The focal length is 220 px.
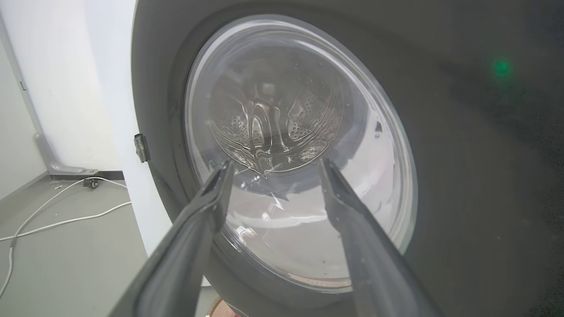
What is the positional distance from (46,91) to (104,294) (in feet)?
2.739

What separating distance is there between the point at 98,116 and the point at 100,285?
0.674 metres

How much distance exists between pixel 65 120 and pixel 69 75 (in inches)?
8.00

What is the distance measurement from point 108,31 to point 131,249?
2.240 feet

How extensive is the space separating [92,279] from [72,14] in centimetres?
89.6

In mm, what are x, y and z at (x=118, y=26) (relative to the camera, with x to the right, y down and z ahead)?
(-241, -186, 307)

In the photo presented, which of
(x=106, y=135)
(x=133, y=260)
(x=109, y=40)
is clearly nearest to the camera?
(x=109, y=40)

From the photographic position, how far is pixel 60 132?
2.973 feet

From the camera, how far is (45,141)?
91.9 centimetres

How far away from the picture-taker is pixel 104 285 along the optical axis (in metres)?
0.582

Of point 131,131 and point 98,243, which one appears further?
point 98,243

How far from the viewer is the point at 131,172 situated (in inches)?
15.95

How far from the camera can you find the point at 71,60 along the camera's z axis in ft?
2.573

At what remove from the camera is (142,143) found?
35.2cm

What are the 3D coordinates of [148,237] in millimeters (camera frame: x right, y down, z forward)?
(-300, 194, 479)

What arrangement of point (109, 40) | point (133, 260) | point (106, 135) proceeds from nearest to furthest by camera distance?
1. point (109, 40)
2. point (133, 260)
3. point (106, 135)

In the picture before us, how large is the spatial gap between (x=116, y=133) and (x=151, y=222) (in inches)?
8.10

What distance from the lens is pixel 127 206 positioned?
0.883 meters

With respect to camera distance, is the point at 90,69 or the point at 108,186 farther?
the point at 108,186

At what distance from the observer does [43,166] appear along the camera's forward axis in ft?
3.091

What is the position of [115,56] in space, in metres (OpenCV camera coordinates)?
(-0.254, -0.148, 0.321)

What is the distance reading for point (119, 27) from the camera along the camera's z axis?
0.307m

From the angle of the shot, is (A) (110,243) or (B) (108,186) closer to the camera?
(A) (110,243)
